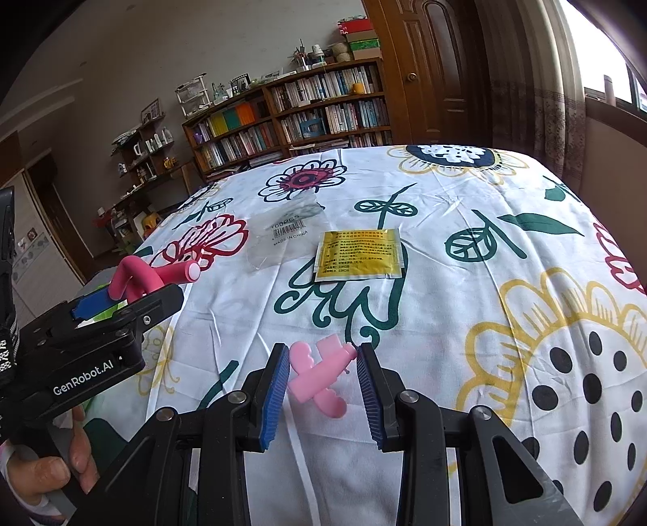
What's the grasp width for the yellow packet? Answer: 0.073 m
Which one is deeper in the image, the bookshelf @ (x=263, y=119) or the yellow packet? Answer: The bookshelf
